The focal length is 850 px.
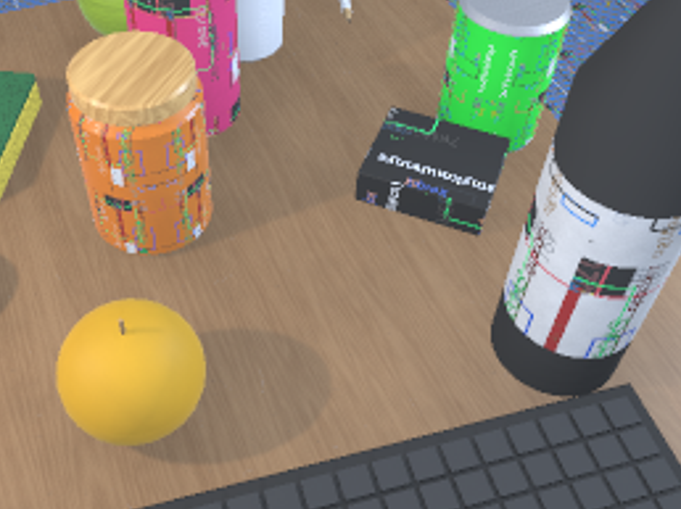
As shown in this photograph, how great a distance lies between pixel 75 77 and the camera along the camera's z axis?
45.8 cm

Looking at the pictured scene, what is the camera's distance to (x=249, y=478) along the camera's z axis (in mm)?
445

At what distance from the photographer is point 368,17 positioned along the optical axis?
72.4 cm

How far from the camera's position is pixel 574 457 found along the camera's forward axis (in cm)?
44.7

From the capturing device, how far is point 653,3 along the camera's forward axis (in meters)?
0.339

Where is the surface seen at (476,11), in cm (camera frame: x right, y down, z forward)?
(8.7, -15.6, 54.4)

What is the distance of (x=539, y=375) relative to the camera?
1.579 feet

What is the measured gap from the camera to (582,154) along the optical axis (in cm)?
37.3

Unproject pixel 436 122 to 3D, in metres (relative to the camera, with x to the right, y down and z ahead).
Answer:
(0.068, -0.093, 0.599)

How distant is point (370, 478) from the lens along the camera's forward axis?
43.2 cm

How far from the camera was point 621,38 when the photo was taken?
352 mm
